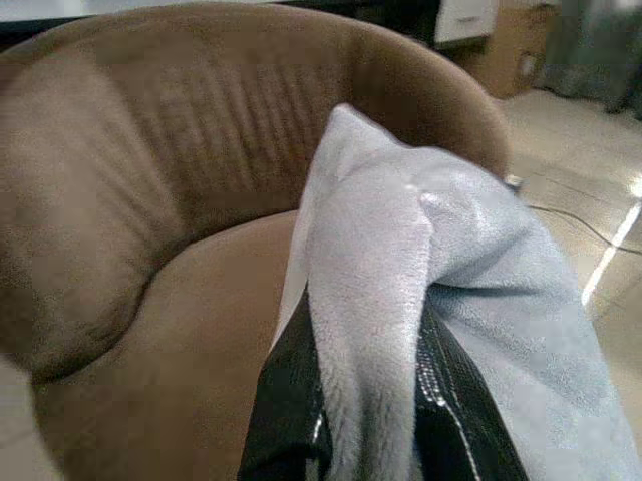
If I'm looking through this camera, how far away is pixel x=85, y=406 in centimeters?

45.1 cm

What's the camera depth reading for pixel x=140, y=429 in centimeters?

42.7 cm

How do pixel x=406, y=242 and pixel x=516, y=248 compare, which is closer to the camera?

pixel x=406, y=242

